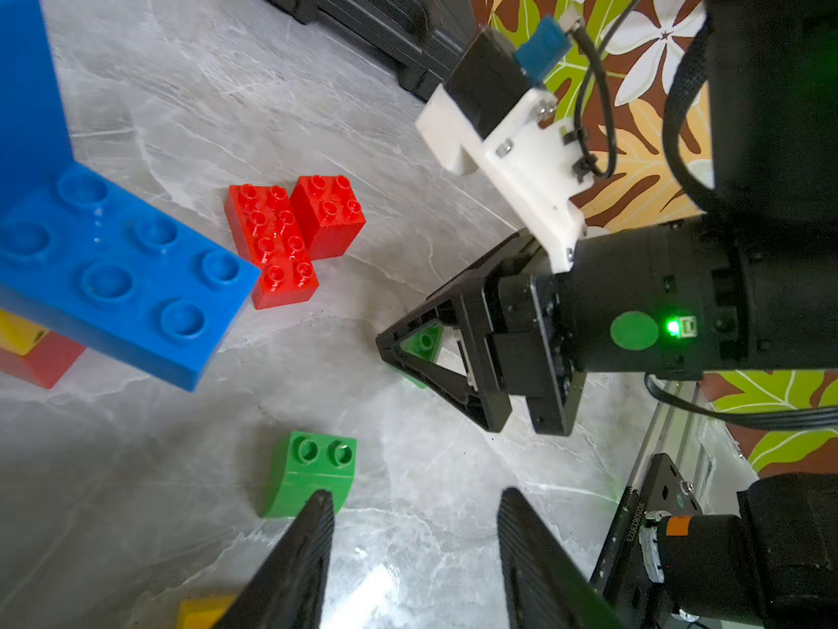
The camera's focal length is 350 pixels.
To keep a tool well away from the lime-green brick at [311, 459], on which side of the blue brick at [32, 234] should it wait, left or right in the image?
=> left
Tap the lime-green brick at [311, 459] on its right side, camera view. Does the lime-green brick at [311, 459] end up farther or closer, relative to the blue brick at [32, 234]?
=> closer
In an image editor, if I drag the gripper horizontally until it overlaps the yellow brick at [203, 608], which direction, right or left, do I drag?
=> left
Which fits the blank to make this false, farther from or closer to: 'the lime-green brick at [311, 459] is ___ the camera than the blue brick at [32, 234]'?
=> closer to
